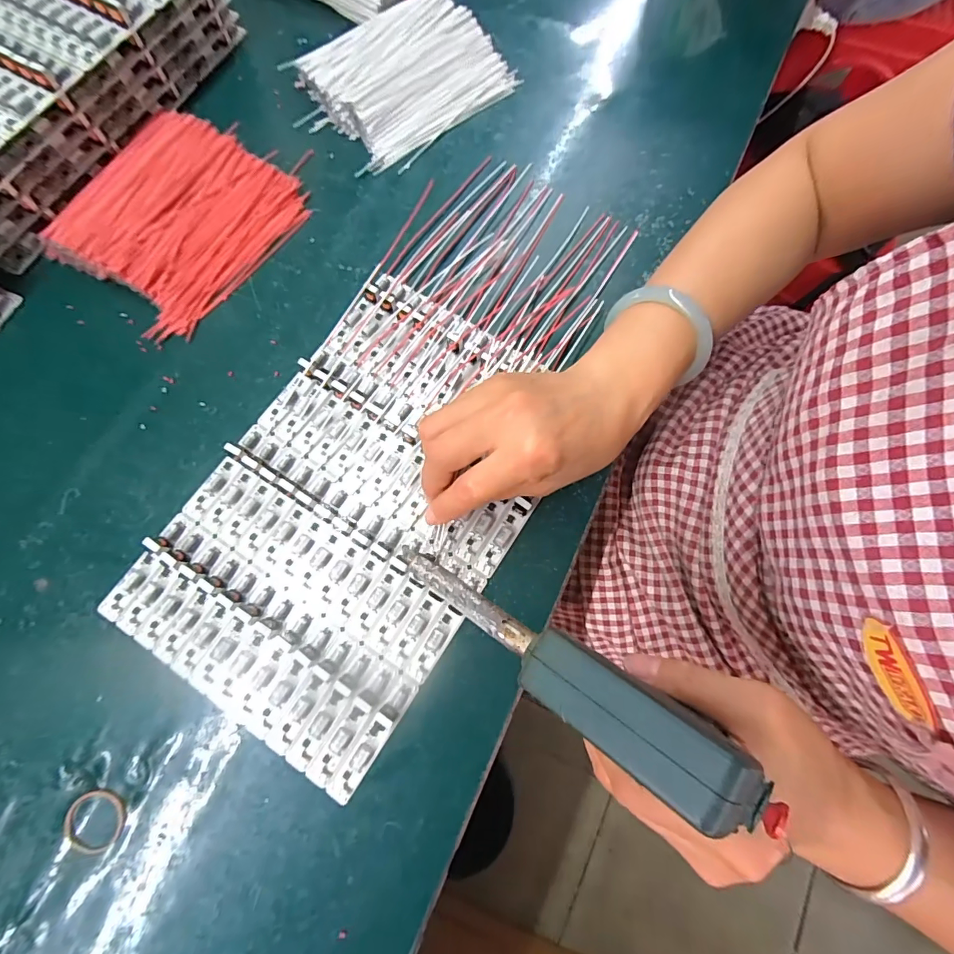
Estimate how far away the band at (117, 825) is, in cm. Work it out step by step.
Endpoints: (95, 788), (95, 856)
True span ≈ 3.7 cm
Span in pixels = 856 − 788 = 68 px
Focal length ≈ 450 px
Distance from the camera = focal length × true span ÷ span in pixels = 450 × 3.7 ÷ 68 = 24.5 cm
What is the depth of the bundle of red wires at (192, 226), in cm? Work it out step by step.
Endpoints: (145, 336), (300, 181)
True span ≈ 16.6 cm
Span in pixels = √((300 − 145)² + (336 − 181)²) = 219 px
Distance from the camera = focal length × true span ÷ span in pixels = 450 × 16.6 ÷ 219 = 34.1 cm
